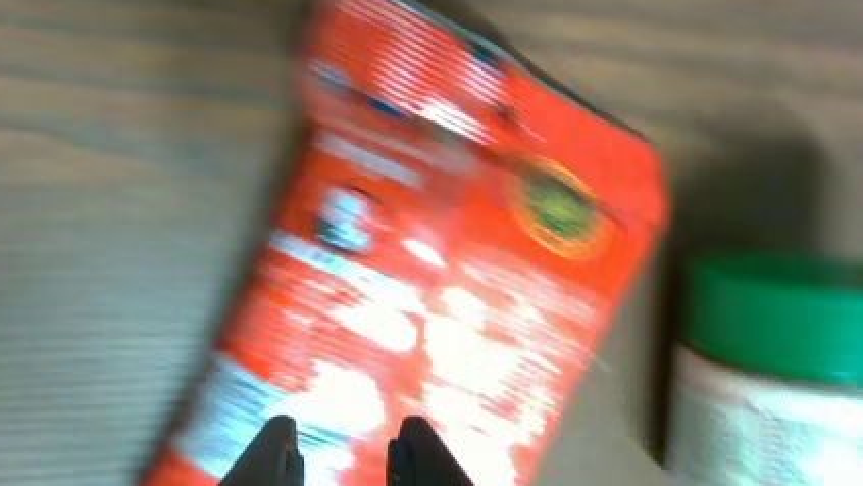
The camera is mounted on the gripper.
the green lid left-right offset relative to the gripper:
Right 4.6 inches
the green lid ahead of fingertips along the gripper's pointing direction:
2.6 inches
